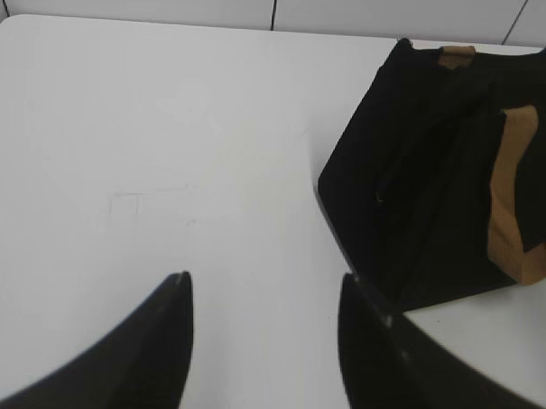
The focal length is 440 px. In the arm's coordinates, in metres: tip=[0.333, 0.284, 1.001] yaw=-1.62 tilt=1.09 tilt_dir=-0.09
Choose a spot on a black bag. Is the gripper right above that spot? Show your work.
Black bag: pixel (410, 182)
Going straight down, the gripper lands: below the picture
Error right in the picture ≈ 0.124 m
Error up in the picture ≈ 0.177 m
Picture right, in the arm's axes = (cos(yaw), sin(yaw)) = (cos(-1.62), sin(-1.62)) = (-0.049, -0.999)
Picture up, in the arm's axes = (-sin(yaw), cos(yaw)) = (0.999, -0.049)
Move = error right × picture right + error up × picture up = 0.124 × (-0.049, -0.999) + 0.177 × (0.999, -0.049) = (0.171, -0.133) m
Target = tip + move = (0.333, 0.284) + (0.171, -0.133) = (0.504, 0.151) m
Distance to move = √(0.171² + (-0.133)²) = 0.217 m
Lined up (within 0.02 m)? 0.217 ≥ 0.02, so no
